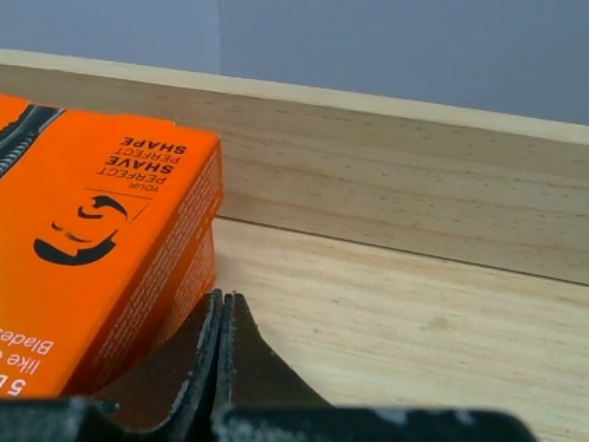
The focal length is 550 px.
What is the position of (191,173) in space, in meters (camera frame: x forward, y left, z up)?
(0.140, 0.027, 0.012)

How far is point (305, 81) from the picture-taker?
42.9 centimetres

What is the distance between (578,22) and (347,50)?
0.15 m

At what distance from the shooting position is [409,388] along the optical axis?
0.16 metres

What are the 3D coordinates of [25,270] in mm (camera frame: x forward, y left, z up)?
(109, 56, -10)

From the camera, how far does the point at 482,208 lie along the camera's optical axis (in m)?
0.18

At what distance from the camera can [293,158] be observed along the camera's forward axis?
18.6 centimetres

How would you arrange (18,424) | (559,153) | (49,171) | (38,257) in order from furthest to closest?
1. (559,153)
2. (49,171)
3. (38,257)
4. (18,424)

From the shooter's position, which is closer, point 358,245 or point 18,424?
point 18,424

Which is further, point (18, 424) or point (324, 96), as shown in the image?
point (324, 96)

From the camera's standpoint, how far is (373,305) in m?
0.18

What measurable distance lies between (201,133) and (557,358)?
0.12 m

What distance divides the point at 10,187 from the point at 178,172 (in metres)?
0.04

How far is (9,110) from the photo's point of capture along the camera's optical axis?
0.16 metres

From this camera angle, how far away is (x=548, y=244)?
186mm

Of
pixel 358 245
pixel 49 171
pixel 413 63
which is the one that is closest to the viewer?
pixel 49 171

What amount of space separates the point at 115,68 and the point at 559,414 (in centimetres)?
17.5

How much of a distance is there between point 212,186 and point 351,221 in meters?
0.06

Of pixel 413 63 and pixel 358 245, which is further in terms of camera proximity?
pixel 413 63

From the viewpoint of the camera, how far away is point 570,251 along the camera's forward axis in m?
0.19

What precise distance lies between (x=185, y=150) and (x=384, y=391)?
0.09 metres

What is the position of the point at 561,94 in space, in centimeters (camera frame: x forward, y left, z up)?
(40.1, -18.7, 8.8)

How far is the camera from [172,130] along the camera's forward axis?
0.503 feet
